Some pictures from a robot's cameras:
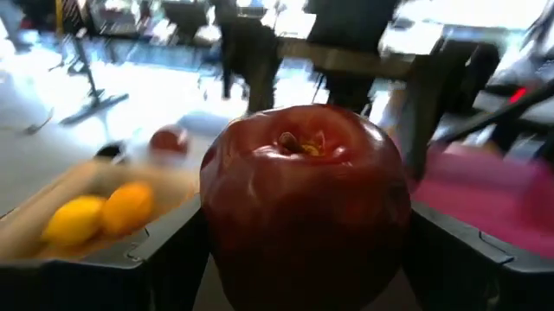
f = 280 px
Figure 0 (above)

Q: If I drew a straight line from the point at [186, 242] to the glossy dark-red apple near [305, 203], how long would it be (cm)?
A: roughly 3.3 centimetres
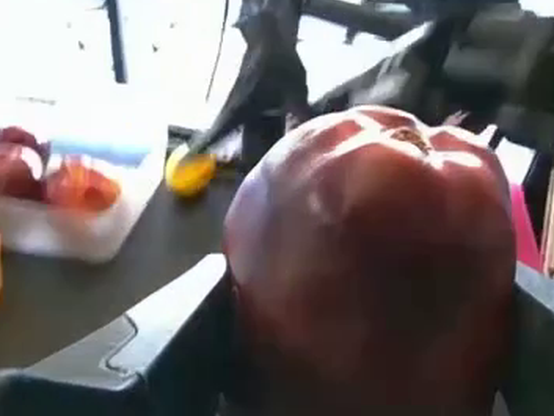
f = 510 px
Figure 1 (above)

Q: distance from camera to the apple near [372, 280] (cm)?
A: roughly 8.1 centimetres
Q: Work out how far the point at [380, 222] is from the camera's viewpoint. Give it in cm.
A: roughly 8.0 centimetres
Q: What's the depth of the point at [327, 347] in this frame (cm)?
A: roughly 8.4 centimetres
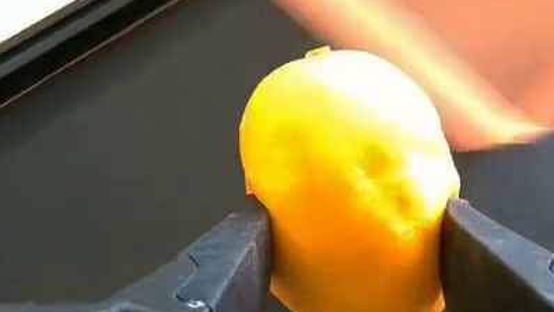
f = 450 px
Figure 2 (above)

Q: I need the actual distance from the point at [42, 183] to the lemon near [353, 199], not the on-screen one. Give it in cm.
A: roughly 23.8 centimetres
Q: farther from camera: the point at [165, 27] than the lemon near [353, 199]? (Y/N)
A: Y
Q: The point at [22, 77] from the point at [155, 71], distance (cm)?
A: roughly 8.0 centimetres
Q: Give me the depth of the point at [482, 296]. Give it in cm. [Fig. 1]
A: roughly 8.3 centimetres
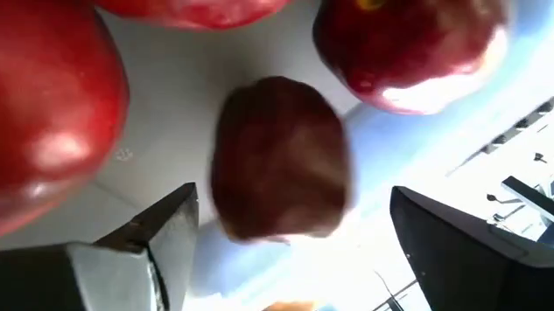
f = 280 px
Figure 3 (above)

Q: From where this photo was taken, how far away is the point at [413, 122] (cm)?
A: roughly 16.2 centimetres
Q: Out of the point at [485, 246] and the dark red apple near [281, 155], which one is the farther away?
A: the dark red apple near [281, 155]
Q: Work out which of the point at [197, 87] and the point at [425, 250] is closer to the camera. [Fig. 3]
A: the point at [425, 250]
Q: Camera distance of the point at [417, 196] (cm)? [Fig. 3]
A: roughly 9.1 centimetres
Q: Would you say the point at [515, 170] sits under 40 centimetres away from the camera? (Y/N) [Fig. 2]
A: Y
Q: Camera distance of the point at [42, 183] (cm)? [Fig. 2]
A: roughly 27.4 centimetres
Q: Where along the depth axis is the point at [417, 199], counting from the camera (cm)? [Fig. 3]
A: roughly 8.8 centimetres
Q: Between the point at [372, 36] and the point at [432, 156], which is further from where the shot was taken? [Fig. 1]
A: the point at [372, 36]
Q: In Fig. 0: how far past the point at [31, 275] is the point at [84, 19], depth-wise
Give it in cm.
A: roughly 170.9 centimetres
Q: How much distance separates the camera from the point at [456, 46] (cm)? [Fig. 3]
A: roughly 9.8 centimetres
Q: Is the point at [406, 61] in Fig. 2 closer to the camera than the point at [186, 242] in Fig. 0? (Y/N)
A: N
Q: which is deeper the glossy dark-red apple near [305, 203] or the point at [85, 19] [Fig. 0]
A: the point at [85, 19]
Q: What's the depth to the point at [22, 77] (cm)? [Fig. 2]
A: roughly 28.9 centimetres
